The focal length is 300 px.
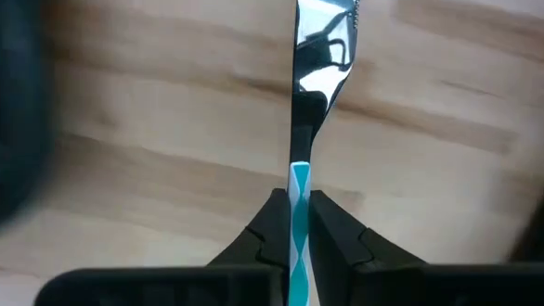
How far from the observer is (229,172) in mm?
140

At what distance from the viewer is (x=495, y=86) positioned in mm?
123

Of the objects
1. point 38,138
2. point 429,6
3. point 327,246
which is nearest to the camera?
point 327,246

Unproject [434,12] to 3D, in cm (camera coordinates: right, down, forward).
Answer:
(6.2, -5.4, 11.4)

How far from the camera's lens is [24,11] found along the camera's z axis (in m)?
0.114

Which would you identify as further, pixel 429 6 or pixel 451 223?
pixel 451 223

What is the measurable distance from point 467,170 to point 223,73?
118 mm

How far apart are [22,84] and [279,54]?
0.356 ft

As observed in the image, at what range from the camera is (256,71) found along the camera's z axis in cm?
12.4

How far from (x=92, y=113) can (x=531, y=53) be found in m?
0.183

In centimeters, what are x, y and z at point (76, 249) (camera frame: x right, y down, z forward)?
(-10.3, 5.1, 15.9)

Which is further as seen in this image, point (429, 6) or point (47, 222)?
point (47, 222)

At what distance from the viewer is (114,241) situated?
156mm

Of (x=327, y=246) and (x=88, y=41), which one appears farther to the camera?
(x=88, y=41)

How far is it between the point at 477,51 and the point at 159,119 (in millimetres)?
134

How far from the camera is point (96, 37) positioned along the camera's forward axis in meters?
0.120

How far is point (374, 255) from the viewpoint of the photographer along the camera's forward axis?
6.1cm

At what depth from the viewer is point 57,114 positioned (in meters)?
0.132

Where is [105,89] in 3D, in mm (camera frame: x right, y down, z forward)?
(-70, -27, 127)

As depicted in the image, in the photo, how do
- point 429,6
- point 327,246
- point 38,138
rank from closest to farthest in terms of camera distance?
point 327,246
point 429,6
point 38,138

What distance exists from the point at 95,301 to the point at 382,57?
12.0cm

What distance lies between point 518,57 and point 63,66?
0.185 metres

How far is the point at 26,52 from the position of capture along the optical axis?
0.393 ft
